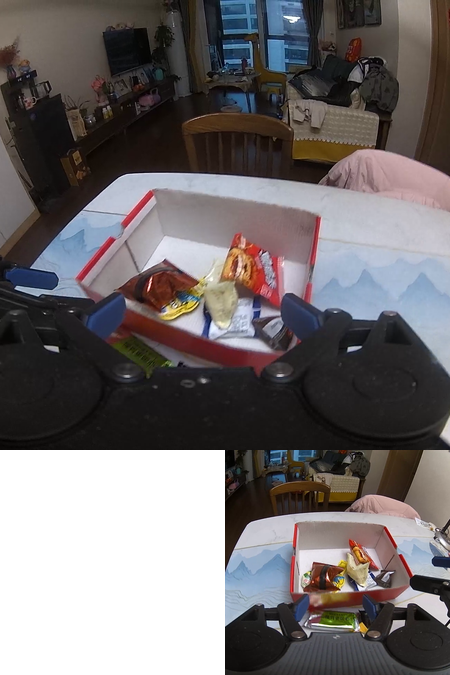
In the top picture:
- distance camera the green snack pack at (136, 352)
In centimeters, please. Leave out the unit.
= 29.4
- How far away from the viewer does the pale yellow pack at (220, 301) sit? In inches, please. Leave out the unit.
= 12.6
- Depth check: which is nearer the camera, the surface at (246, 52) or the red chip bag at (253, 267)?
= red chip bag at (253, 267)
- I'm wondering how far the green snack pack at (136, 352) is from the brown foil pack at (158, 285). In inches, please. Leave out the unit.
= 3.9
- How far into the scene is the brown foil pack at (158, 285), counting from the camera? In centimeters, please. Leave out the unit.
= 33.9
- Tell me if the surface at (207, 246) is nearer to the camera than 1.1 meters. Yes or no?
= yes
